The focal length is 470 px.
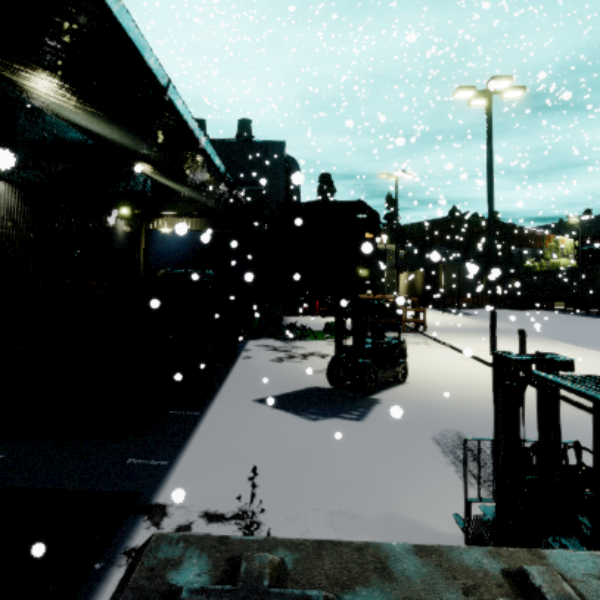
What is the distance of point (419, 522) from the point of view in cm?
616

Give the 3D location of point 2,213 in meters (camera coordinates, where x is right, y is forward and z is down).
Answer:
(-8.17, 12.19, -2.39)

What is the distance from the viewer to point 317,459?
26.1 ft

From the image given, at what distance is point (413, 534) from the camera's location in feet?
19.3

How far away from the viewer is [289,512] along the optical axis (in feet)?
20.5

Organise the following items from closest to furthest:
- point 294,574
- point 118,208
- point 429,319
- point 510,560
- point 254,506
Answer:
point 294,574
point 510,560
point 254,506
point 118,208
point 429,319

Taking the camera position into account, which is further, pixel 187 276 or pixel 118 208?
pixel 118 208

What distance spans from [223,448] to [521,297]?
164 feet

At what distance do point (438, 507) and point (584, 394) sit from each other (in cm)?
376

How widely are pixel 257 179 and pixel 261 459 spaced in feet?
64.2

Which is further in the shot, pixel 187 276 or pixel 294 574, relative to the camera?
pixel 187 276

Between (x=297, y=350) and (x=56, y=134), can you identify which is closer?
(x=56, y=134)

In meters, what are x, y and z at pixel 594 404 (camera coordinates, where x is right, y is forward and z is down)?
(1.85, 3.24, 0.63)

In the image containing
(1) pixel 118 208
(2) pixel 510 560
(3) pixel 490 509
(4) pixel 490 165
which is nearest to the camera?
(2) pixel 510 560

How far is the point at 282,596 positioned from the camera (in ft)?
5.38

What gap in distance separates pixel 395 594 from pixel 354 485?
18.2 ft

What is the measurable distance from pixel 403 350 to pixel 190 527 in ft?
28.7

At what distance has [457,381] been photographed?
1412 centimetres

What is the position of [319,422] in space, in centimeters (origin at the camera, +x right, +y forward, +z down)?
(33, 985, 234)

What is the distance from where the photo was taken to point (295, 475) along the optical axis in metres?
7.32

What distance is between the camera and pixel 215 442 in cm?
845

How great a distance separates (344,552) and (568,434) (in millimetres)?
9322

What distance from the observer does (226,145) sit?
24920 mm
